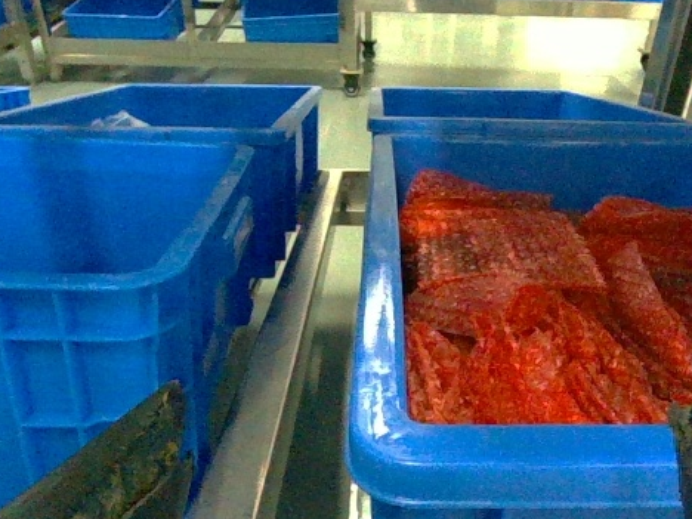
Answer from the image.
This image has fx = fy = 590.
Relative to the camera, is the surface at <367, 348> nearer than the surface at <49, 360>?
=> Yes
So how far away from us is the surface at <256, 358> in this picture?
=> Approximately 0.464 m
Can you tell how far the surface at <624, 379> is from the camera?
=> Approximately 0.334 m
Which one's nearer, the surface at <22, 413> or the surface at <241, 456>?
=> The surface at <22, 413>
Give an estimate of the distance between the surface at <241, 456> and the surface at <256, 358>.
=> Approximately 0.113 m
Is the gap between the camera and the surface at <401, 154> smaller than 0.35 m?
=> No
